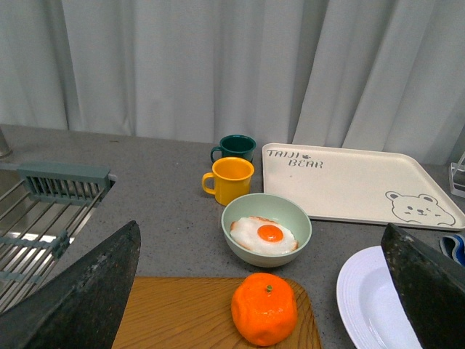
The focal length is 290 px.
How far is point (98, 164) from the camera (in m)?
0.647
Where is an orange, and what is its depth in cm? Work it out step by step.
Location: (264, 305)
Opposite edges: (232, 315), (296, 302)
Size in the image = sqrt((296 - 232)^2 + (315 - 302)^2) = 65 px
Actual size: about 7.1 cm
Depth = focal length * actual size / size in the image = 290 * 7.1 / 65 = 31.7 cm
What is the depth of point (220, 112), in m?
0.709
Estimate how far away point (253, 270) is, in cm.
42.3
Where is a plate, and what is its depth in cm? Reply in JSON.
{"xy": [375, 320], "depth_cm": 36.1}
